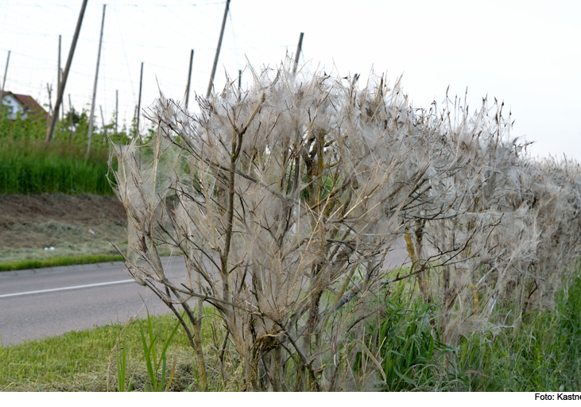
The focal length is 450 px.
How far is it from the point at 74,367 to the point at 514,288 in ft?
14.7

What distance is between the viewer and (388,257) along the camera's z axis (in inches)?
129

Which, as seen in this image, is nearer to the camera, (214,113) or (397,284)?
(214,113)

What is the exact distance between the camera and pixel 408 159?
7.47ft

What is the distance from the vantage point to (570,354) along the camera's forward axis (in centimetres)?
509

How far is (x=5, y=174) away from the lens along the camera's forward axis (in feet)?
44.3

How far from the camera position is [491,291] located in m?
4.23

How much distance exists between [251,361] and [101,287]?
7.23 m

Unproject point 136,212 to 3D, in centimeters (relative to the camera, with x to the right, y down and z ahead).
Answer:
(-74, 4, 216)

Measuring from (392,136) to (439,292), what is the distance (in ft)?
5.71

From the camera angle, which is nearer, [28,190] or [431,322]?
[431,322]

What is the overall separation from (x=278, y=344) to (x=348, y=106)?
123 centimetres

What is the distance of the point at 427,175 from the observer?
2.32 m

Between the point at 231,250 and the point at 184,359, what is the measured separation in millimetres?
1727

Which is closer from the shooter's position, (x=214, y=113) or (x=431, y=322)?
(x=214, y=113)

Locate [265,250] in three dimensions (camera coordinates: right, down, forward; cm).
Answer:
(-12, 21, 205)

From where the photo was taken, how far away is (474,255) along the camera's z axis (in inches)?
114

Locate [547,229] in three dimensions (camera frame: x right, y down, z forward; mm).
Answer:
(2941, 296, 5154)

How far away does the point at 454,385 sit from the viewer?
310cm

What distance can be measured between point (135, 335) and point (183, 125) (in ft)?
9.06

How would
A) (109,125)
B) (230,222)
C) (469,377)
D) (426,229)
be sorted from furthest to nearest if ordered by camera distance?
(109,125)
(426,229)
(469,377)
(230,222)

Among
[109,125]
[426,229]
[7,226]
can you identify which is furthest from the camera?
[109,125]

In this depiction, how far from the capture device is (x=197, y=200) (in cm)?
247
